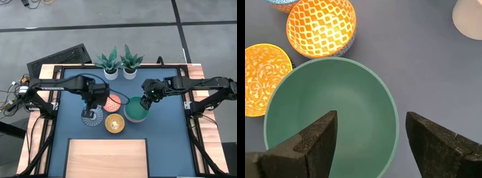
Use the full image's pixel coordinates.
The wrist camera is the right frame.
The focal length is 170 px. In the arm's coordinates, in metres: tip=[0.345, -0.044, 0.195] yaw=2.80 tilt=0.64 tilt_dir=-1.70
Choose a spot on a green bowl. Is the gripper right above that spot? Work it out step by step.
Green bowl: at (349, 117)
Where the gripper would land: (378, 126)
Offset right in the image ≈ -0.041 m
Offset up in the image ≈ 0.013 m
Image right, in the arm's axes = (cos(yaw), sin(yaw)) = (cos(2.80), sin(2.80)) = (-0.942, 0.335)
Image up, in the arm's axes = (-sin(yaw), cos(yaw)) = (-0.335, -0.942)
Move = offset right × image right + offset up × image up = -0.041 × (-0.942, 0.335) + 0.013 × (-0.335, -0.942) = (0.034, -0.026) m
Target = tip + move = (0.345, -0.044) + (0.034, -0.026) = (0.379, -0.070) m
Distance to move = √(0.034² + (-0.026)²) = 0.043 m
Lined up (within 0.02 m)? 0.043 ≥ 0.02, so no
